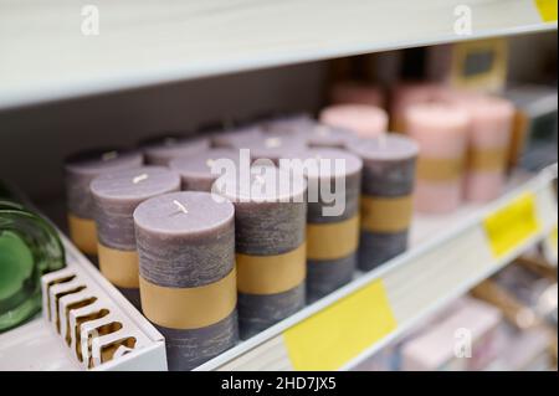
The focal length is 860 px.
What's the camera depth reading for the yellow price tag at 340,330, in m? 0.673 m
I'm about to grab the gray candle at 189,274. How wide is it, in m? 0.064 m
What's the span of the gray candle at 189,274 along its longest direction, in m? 0.118 m
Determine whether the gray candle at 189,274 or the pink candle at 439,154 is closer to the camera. The gray candle
